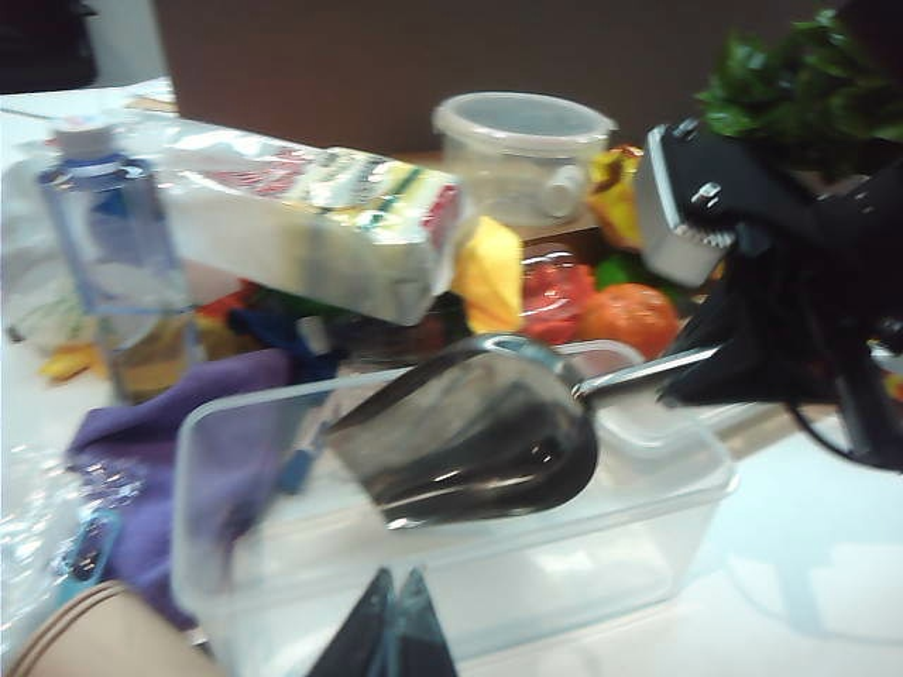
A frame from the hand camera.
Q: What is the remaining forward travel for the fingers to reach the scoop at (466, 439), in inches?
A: 9.1
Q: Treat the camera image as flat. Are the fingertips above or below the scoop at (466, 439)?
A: below
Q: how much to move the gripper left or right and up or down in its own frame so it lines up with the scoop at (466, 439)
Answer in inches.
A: 0.3 to the right / 5.9 down
